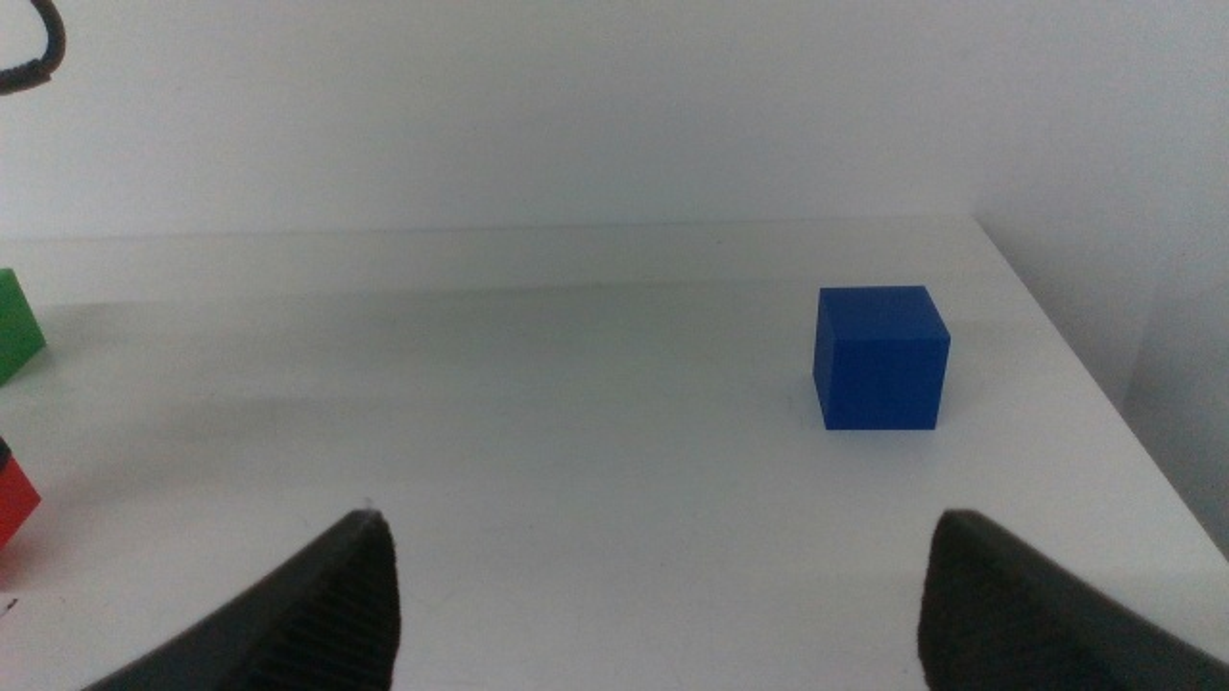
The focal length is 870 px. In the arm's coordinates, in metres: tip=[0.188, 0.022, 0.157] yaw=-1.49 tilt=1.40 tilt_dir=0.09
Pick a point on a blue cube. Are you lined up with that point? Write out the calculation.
Blue cube: at (882, 359)
Where the gripper would land if lowered straight down: below the picture
Offset right in the picture ≈ 0.109 m
Offset up in the picture ≈ 0.250 m
Picture right, in the arm's axes = (cos(yaw), sin(yaw)) = (cos(-1.49), sin(-1.49)) = (0.081, -0.997)
Picture up, in the arm's axes = (-sin(yaw), cos(yaw)) = (0.997, 0.081)
Move = offset right × picture right + offset up × picture up = 0.109 × (0.081, -0.997) + 0.250 × (0.997, 0.081) = (0.258, -0.088) m
Target = tip + move = (0.188, 0.022) + (0.258, -0.088) = (0.446, -0.066) m
Length of the move = √(0.258² + (-0.088)²) = 0.273 m
Lined up (within 0.02 m)? 0.273 ≥ 0.02, so no
